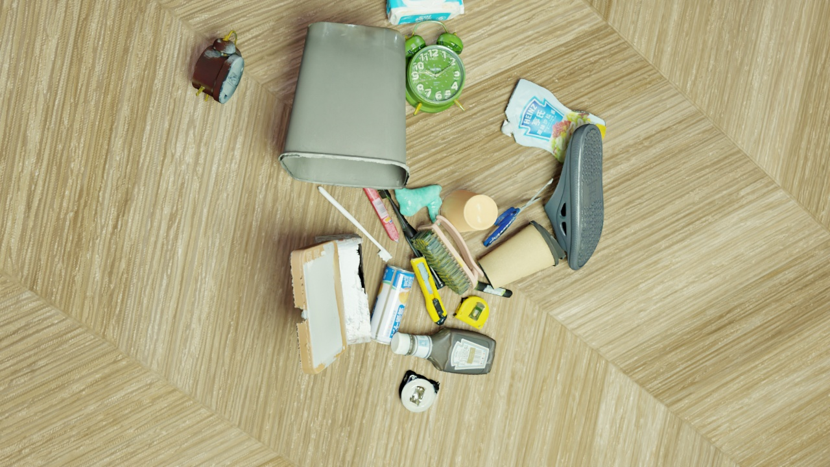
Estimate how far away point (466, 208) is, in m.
0.995
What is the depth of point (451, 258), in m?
1.016
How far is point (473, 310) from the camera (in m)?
1.082
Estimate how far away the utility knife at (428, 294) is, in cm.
106.0
